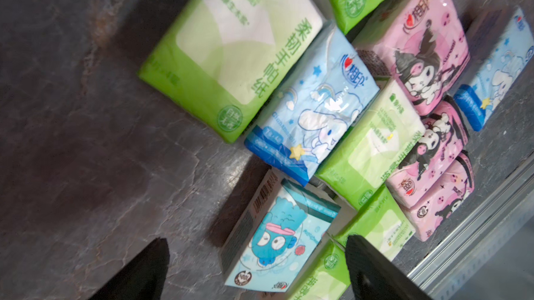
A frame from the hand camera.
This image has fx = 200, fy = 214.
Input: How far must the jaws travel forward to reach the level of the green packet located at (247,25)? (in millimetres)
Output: About 32 millimetres, forward only.
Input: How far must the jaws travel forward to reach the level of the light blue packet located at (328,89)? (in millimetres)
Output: About 42 millimetres, forward only.
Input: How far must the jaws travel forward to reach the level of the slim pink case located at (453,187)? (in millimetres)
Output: About 73 millimetres, forward only.
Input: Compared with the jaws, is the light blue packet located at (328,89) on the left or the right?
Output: Looks like right.
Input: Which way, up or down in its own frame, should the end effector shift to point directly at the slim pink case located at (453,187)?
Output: Shift down.
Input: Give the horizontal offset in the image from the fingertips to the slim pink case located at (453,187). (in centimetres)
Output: It's 17.0 centimetres to the right.
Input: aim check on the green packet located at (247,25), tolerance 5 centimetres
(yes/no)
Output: No
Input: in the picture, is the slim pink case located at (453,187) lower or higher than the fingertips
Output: In the picture, the slim pink case located at (453,187) appears higher than the fingertips.
